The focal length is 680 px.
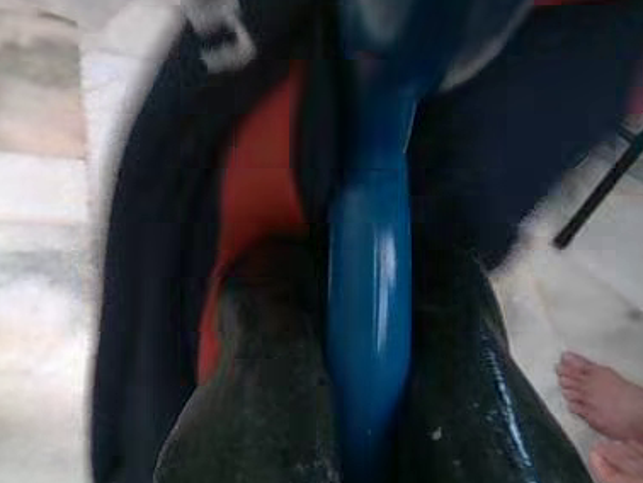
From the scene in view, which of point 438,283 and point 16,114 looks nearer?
point 438,283

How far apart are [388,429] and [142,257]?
2.11 inches

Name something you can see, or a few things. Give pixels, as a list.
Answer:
- blue hanger (369, 288)

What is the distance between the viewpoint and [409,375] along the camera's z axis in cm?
7.1

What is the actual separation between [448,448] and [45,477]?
0.799m

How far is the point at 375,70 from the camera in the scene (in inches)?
2.92

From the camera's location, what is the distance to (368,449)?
6.8cm

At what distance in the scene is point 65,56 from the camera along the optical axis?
3.489ft

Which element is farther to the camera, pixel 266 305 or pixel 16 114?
pixel 16 114

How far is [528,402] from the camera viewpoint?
6.4 centimetres

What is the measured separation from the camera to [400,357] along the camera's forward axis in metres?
0.071

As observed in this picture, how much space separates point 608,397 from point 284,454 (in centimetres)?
96.5

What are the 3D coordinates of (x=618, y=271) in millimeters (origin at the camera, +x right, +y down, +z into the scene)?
(458, 47, 1071)

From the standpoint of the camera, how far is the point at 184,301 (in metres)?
0.108

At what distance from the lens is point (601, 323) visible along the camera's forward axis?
1016mm

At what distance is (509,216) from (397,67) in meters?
0.038

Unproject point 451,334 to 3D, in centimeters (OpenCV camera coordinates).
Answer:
(1.4, 1.0, 7.3)
